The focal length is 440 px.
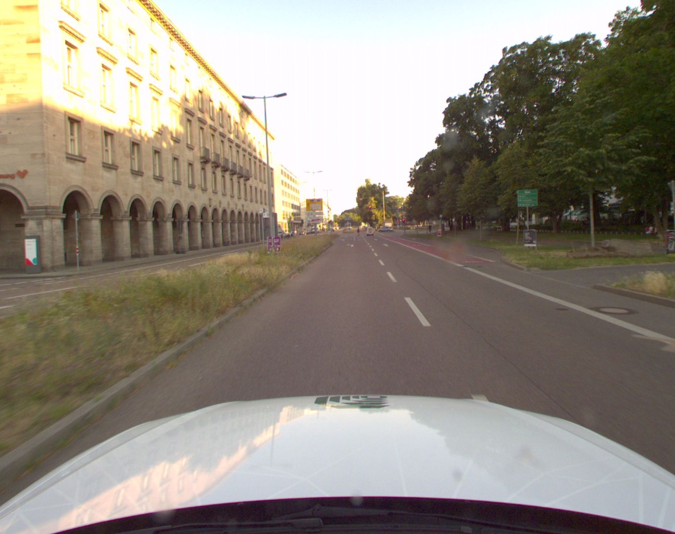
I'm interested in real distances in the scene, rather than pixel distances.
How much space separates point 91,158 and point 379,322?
85.8 ft

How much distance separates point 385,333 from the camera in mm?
6770

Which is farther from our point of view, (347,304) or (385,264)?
(385,264)

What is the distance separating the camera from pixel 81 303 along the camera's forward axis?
24.5 feet

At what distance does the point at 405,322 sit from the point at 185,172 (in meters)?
39.1

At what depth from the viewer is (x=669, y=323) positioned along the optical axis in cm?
691

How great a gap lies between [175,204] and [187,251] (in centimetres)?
489

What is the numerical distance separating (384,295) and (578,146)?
1484 centimetres

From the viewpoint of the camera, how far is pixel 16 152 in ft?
74.9

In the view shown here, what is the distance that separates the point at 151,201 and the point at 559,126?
95.6ft

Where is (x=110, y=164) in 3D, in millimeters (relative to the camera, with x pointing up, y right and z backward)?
(6794, -15217, -29479)

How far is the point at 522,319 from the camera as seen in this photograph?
743cm

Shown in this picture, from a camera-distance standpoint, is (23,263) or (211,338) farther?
(23,263)

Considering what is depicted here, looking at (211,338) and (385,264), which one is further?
(385,264)

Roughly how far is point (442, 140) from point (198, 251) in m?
29.4

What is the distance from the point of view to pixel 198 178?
45512mm

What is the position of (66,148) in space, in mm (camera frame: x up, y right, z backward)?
(6586, -15167, -24529)

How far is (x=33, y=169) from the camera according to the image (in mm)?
22858

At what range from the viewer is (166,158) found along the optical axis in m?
37.6

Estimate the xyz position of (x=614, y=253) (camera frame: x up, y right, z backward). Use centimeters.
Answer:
(56, 1091, -1728)

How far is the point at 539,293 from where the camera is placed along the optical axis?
10336 mm

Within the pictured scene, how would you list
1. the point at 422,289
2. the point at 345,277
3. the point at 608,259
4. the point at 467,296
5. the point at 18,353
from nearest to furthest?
the point at 18,353 < the point at 467,296 < the point at 422,289 < the point at 345,277 < the point at 608,259

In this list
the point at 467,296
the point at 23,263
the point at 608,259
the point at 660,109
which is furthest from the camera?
the point at 23,263
